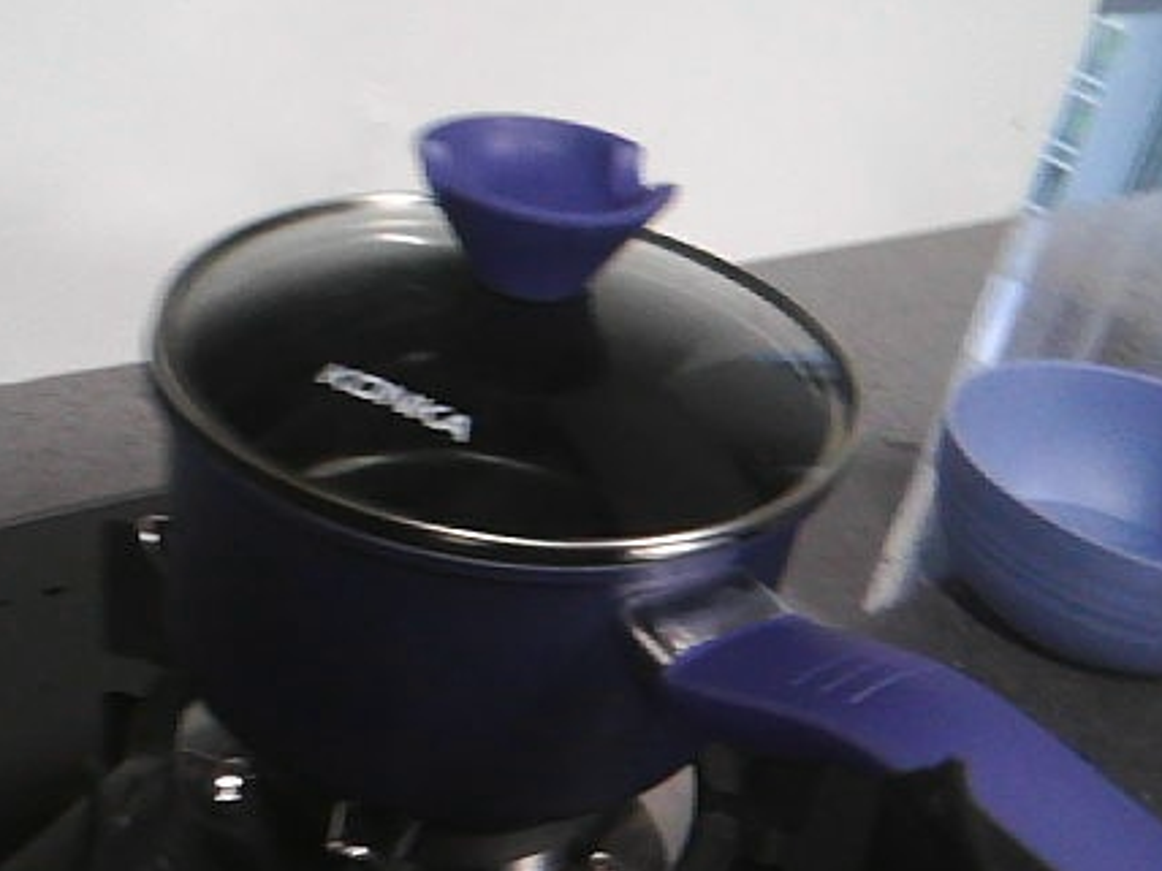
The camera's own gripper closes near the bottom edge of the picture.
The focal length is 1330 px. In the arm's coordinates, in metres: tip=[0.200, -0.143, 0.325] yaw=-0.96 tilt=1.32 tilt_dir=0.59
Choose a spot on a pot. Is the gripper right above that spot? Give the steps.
Pot: at (433, 630)
Where the gripper would land: below the picture
Gap right in the picture ≈ -0.010 m
Gap up in the picture ≈ 0.125 m
Picture right, in the arm's axes = (cos(yaw), sin(yaw)) = (cos(-0.96), sin(-0.96)) = (0.574, -0.819)
Picture up, in the arm's axes = (-sin(yaw), cos(yaw)) = (0.819, 0.574)
Move = gap right · picture right + gap up · picture up = -0.010 · (0.574, -0.819) + 0.125 · (0.819, 0.574) = (0.097, 0.080) m
New position = tip + move = (0.200, -0.143) + (0.097, 0.080) = (0.297, -0.063) m
Length of the move = √(0.097² + 0.080²) = 0.126 m
Lined up (within 0.02 m)? 0.126 ≥ 0.02, so no
